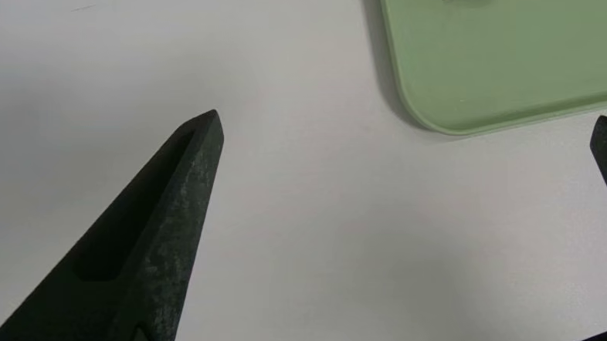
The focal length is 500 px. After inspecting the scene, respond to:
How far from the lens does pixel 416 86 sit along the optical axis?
0.270 metres

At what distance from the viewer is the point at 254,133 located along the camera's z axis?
0.261 metres

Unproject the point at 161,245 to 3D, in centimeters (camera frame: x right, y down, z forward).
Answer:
(-2.4, 1.3, 9.1)

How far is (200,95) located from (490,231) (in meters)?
0.179

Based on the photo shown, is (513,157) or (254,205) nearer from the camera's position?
(254,205)

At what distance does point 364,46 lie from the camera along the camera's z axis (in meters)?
0.269

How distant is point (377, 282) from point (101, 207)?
144 millimetres

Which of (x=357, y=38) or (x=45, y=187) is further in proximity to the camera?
(x=357, y=38)

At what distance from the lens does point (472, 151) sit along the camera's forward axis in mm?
280

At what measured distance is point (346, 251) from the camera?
0.884 ft

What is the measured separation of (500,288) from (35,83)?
0.267m

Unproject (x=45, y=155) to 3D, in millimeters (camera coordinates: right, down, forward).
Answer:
(-119, -8, 248)

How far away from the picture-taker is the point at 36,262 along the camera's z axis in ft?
0.813

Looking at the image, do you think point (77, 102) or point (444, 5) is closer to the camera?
point (77, 102)

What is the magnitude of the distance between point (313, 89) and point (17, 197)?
14.8 cm

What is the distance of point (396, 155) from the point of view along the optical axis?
10.74 inches

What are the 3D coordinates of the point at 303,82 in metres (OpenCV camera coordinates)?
(0.001, -0.047, 0.265)

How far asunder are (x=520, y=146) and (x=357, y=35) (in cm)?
11.7

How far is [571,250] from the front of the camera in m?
0.291

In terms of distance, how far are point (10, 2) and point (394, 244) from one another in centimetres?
22.2

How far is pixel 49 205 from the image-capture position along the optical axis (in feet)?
0.815
